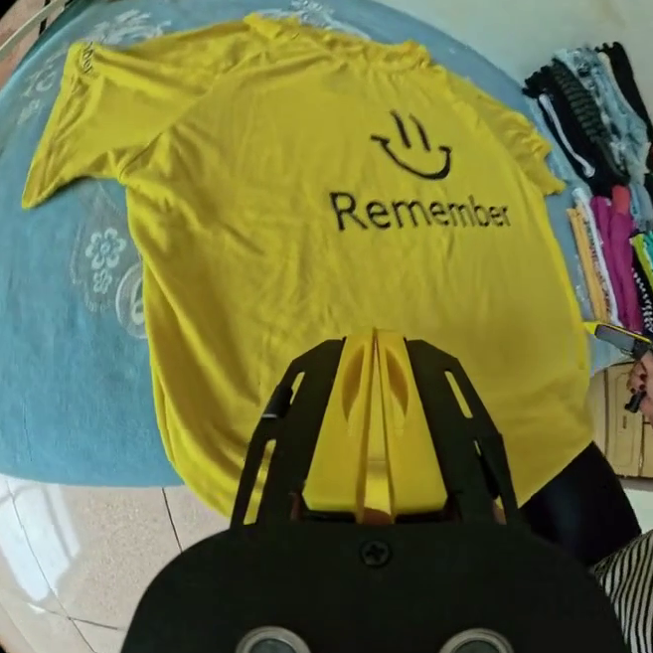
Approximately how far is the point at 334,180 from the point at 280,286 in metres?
0.143

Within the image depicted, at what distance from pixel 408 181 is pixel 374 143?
2.77 inches

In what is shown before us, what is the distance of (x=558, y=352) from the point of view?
365 mm

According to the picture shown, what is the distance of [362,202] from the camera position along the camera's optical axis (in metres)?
0.302

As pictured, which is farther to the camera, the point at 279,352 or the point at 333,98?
the point at 333,98

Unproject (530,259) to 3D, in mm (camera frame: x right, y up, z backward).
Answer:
(345, 121, -390)

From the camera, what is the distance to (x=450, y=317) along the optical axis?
31.1 centimetres

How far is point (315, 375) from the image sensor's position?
3.83 inches

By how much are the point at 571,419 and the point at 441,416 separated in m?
0.462

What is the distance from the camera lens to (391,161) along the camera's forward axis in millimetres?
329

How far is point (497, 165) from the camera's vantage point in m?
0.412

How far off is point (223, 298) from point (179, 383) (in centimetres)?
8.0

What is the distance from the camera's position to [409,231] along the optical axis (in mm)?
315

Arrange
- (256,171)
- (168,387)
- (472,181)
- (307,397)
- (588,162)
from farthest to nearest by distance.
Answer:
(588,162) > (472,181) > (256,171) > (168,387) > (307,397)

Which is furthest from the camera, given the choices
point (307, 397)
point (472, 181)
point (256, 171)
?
point (472, 181)

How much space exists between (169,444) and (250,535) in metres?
0.203

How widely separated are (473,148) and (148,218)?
505 mm

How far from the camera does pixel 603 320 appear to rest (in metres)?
0.429

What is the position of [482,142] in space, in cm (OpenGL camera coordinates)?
(27.9, 35.9, -41.1)

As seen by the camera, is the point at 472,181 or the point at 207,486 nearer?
the point at 207,486

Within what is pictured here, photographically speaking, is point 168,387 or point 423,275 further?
point 423,275

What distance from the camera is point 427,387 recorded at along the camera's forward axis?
0.087 m

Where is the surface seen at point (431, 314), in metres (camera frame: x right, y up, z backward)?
(0.119, 0.014, -0.303)
